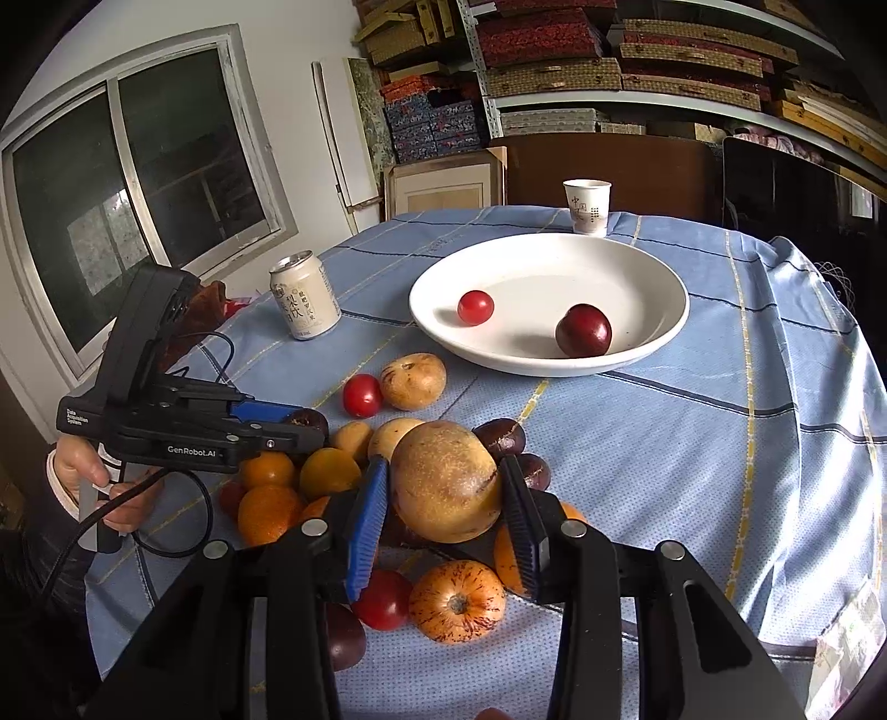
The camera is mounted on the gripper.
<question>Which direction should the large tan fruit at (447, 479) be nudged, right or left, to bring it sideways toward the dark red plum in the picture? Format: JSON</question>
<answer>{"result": "right"}</answer>
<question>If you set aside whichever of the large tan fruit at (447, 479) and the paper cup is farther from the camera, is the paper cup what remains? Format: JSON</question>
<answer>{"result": "no"}</answer>
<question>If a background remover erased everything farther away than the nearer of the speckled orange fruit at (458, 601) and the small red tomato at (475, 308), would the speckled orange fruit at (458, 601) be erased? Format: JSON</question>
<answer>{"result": "no"}</answer>
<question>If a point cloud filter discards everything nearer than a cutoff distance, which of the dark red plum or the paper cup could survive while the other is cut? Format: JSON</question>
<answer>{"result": "the paper cup"}</answer>
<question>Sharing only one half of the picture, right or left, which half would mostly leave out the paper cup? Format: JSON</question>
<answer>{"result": "left"}</answer>
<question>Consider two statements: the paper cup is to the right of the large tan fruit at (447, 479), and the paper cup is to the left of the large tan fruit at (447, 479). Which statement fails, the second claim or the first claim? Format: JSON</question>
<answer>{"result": "the second claim"}</answer>
